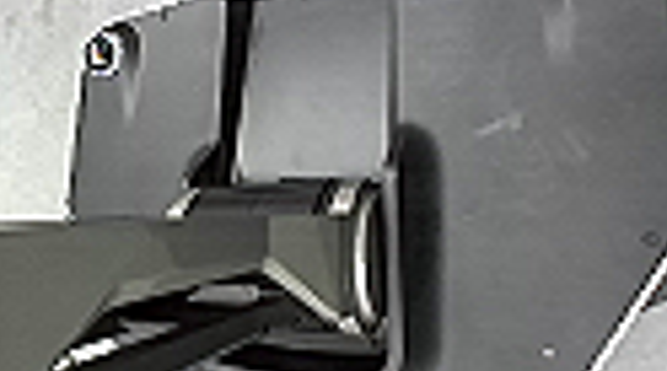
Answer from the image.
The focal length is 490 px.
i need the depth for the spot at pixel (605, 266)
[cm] Estimated at 36.2 cm.
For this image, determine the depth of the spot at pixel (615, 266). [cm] It's roughly 36.0 cm from the lens.
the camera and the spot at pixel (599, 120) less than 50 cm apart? Yes
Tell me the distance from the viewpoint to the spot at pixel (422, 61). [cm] It's roughly 43.9 cm from the lens.
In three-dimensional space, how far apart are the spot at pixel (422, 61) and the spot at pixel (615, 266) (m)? About 0.223 m apart.
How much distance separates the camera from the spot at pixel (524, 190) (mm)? Roughly 389 mm.
